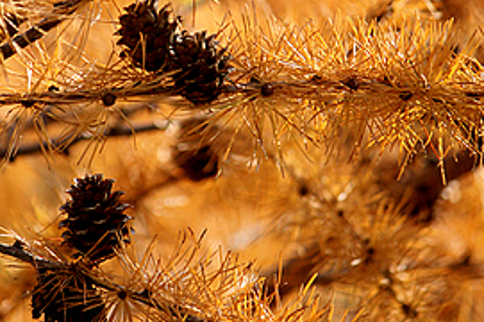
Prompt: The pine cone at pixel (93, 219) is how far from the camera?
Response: From where the picture was taken, the pine cone at pixel (93, 219) is about 35.8 cm away.

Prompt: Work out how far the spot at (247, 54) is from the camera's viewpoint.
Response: In this image, the depth of the spot at (247, 54) is roughly 36.4 cm.

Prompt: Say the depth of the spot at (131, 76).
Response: In this image, the depth of the spot at (131, 76) is roughly 34.7 cm.

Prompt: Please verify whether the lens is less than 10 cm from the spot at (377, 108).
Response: No

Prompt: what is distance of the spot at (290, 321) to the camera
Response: The depth of the spot at (290, 321) is 37.2 cm.

